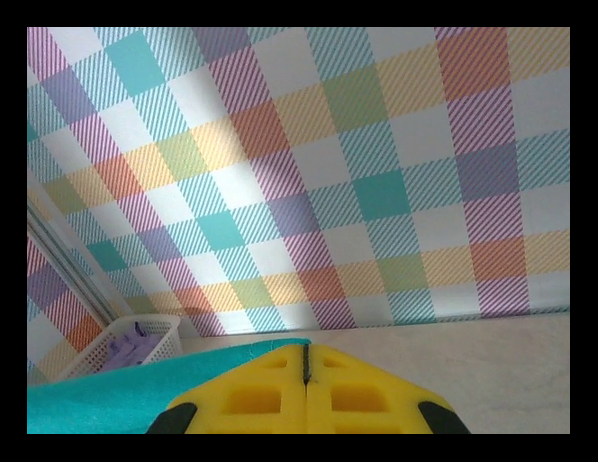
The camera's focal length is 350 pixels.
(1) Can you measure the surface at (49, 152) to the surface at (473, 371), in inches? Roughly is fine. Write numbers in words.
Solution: thirty-seven inches
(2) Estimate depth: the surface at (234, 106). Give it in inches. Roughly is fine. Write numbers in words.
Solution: twenty-four inches
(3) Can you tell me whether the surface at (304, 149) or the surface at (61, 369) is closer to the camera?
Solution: the surface at (304, 149)
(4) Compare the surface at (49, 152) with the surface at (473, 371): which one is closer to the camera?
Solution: the surface at (473, 371)
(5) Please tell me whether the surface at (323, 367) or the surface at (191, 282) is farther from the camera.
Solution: the surface at (191, 282)
